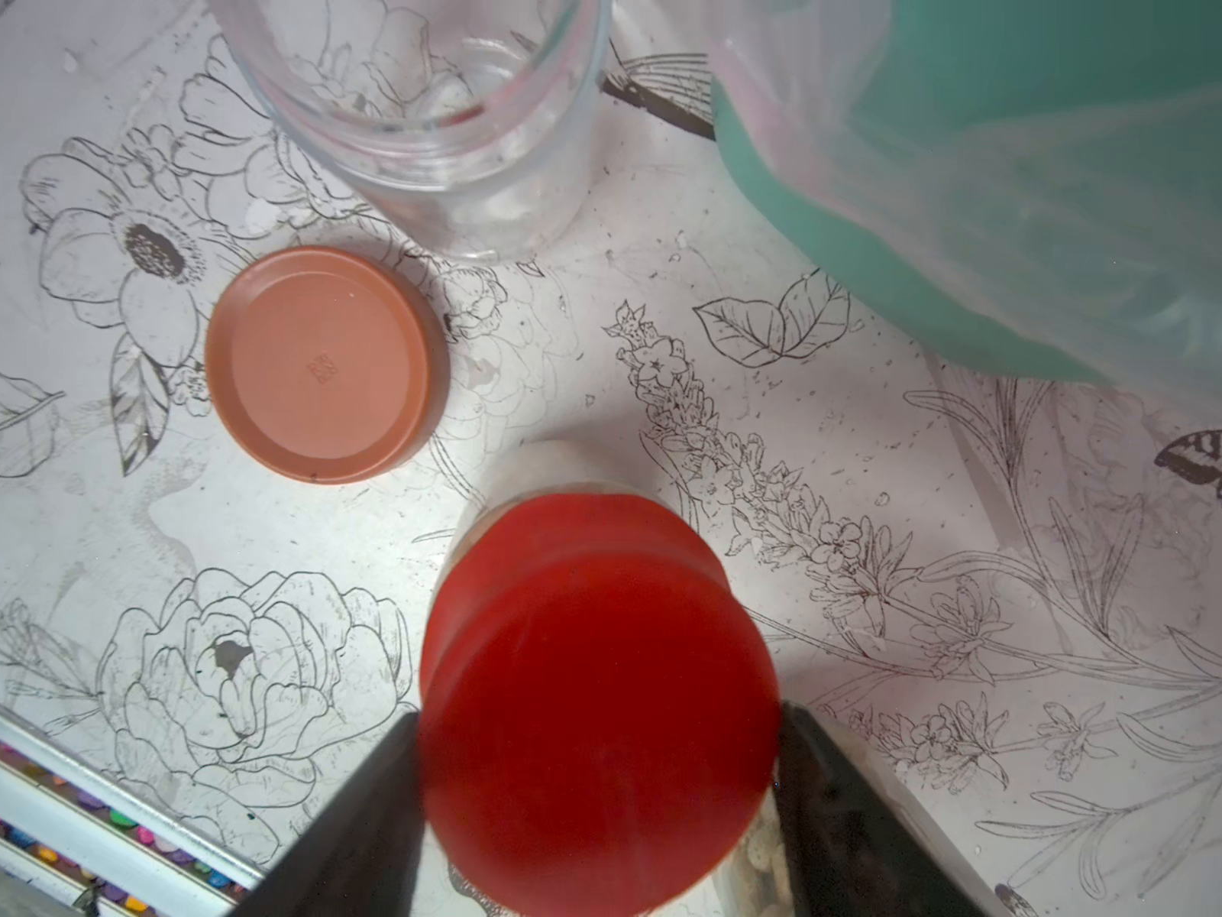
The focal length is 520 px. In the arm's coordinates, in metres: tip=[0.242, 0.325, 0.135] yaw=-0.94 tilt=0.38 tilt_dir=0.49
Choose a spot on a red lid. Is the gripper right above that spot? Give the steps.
Red lid: pixel (596, 746)
Spot straight below the gripper: (605, 744)
Offset right in the picture ≈ -0.002 m
Offset up in the picture ≈ 0.005 m
Picture right, in the arm's axes = (cos(yaw), sin(yaw)) = (cos(-0.94), sin(-0.94)) = (0.590, -0.808)
Picture up, in the arm's axes = (-sin(yaw), cos(yaw)) = (0.808, 0.590)
Move = offset right * picture right + offset up * picture up = -0.002 * (0.590, -0.808) + 0.005 * (0.808, 0.590) = (0.003, 0.005) m
Target = tip + move = (0.242, 0.325) + (0.003, 0.005) = (0.245, 0.330) m
Distance to move = sqrt(0.003^2 + 0.005^2) = 0.006 m
Lined up (within 0.02 m)? 0.006 < 0.02, so yes
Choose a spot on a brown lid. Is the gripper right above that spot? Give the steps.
Brown lid: pixel (327, 348)
Spot straight below the gripper: (605, 744)
Offset right in the picture ≈ -0.096 m
Offset up in the picture ≈ 0.076 m
Picture right, in the arm's axes = (cos(yaw), sin(yaw)) = (cos(-0.94), sin(-0.94)) = (0.590, -0.808)
Picture up, in the arm's axes = (-sin(yaw), cos(yaw)) = (0.808, 0.590)
Move = offset right * picture right + offset up * picture up = -0.096 * (0.590, -0.808) + 0.076 * (0.808, 0.590) = (0.005, 0.122) m
Target = tip + move = (0.242, 0.325) + (0.005, 0.122) = (0.247, 0.447) m
Distance to move = sqrt(0.005^2 + 0.122^2) = 0.122 m
Lined up (within 0.02 m)? 0.122 >= 0.02, so no
